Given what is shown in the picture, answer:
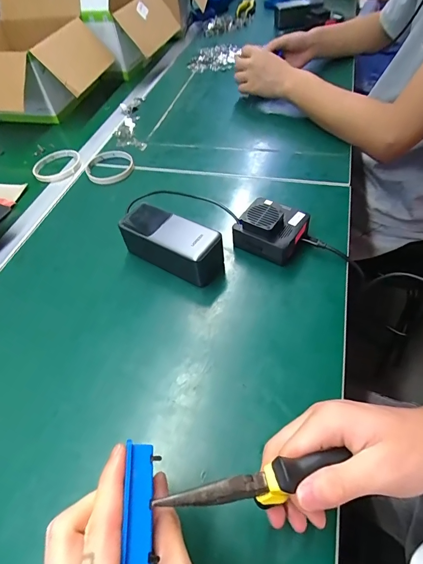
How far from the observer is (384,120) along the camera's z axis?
0.52 meters

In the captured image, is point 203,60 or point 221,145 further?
point 203,60

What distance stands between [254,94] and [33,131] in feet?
1.53

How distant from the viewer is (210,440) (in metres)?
0.30

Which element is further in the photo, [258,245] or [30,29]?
[30,29]

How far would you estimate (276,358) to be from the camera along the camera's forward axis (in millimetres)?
348

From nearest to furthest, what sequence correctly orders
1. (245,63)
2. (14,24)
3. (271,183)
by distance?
1. (271,183)
2. (245,63)
3. (14,24)

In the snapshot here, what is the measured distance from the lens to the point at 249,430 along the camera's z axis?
30.4 cm

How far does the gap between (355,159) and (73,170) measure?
0.54 m

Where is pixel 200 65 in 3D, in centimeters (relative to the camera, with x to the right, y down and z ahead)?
(-2.7, -51.3, 79.7)

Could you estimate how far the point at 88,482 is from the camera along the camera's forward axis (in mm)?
293

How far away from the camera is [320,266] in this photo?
0.41 m

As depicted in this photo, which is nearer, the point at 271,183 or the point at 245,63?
the point at 271,183

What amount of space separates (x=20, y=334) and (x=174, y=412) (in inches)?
9.84

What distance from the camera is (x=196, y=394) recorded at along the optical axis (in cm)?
32.9

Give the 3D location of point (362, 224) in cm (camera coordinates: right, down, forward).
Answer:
(32.8, -12.5, 73.2)

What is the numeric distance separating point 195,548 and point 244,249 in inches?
12.21

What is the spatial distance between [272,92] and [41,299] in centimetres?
54.1

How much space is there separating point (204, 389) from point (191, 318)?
0.274 ft

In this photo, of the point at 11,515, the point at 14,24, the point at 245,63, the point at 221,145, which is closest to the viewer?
the point at 11,515

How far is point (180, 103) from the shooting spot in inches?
26.87

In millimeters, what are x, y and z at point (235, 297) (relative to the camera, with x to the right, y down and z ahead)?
(29, 18, 398)

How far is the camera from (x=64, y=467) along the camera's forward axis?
11.85 inches
